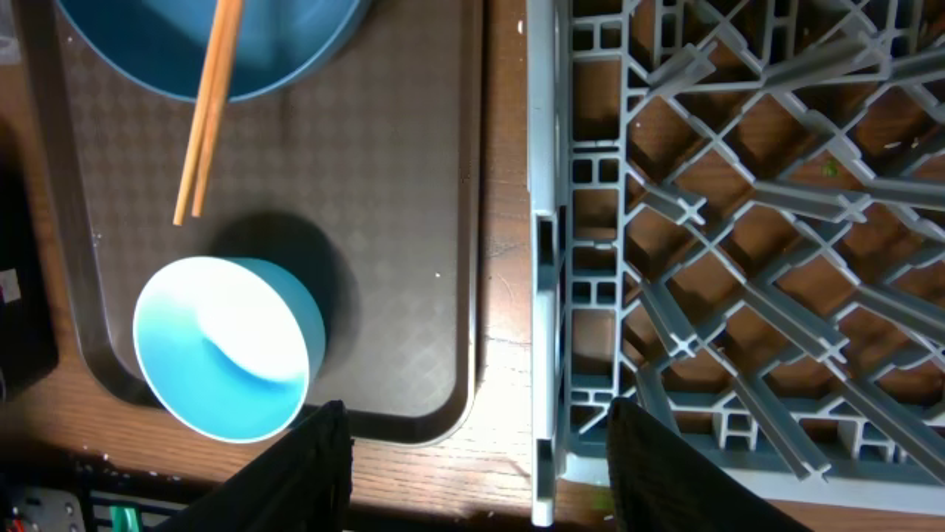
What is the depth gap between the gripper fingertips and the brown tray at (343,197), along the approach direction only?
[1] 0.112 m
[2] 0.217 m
[2]
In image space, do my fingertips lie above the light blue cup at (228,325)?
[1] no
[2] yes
[1]
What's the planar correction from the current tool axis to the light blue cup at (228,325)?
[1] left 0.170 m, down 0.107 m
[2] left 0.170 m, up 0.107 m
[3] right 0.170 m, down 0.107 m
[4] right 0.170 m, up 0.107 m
[1]
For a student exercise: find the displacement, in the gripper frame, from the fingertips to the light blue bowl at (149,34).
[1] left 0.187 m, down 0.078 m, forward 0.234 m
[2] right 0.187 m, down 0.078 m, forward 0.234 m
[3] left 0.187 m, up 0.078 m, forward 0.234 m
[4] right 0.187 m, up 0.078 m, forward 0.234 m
[3]
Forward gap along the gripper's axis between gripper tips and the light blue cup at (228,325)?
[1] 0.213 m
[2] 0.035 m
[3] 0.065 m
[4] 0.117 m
[1]
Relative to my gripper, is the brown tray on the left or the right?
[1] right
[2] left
[2]
